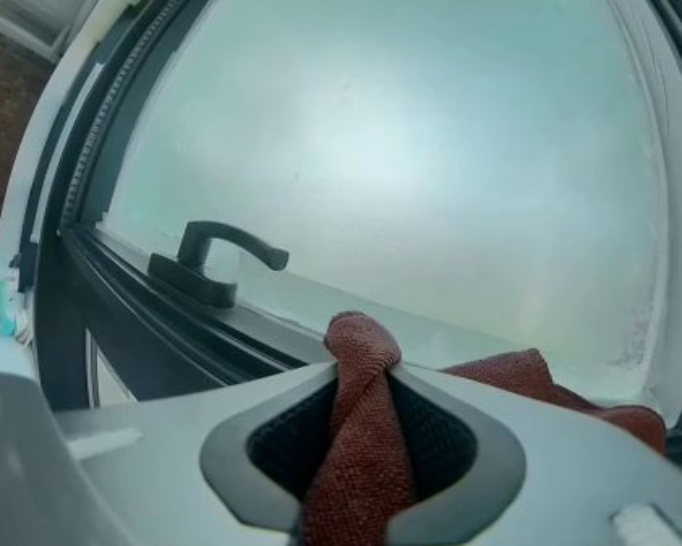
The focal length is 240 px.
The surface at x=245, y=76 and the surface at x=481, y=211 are 324 millimeters apart.
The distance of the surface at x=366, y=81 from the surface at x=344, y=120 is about 47 millimeters.
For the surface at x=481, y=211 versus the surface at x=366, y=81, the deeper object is the surface at x=366, y=81.
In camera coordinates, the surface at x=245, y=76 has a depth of 252 millimeters.
